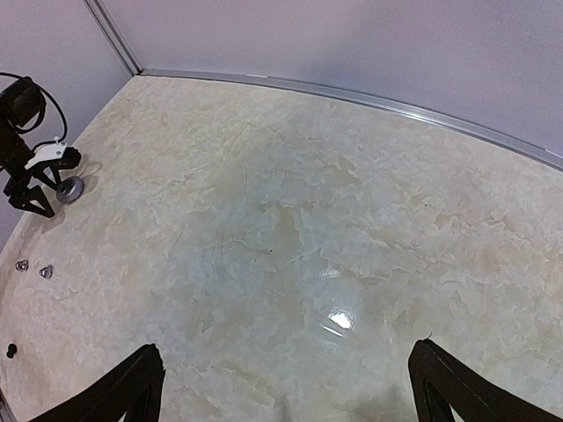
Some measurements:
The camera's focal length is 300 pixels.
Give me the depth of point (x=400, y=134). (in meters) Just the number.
0.366

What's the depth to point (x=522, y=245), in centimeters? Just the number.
25.7

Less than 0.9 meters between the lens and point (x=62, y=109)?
yes

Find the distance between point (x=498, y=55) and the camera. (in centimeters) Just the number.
26.2

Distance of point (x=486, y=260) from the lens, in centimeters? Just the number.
26.3

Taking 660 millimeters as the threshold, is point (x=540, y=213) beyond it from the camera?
no

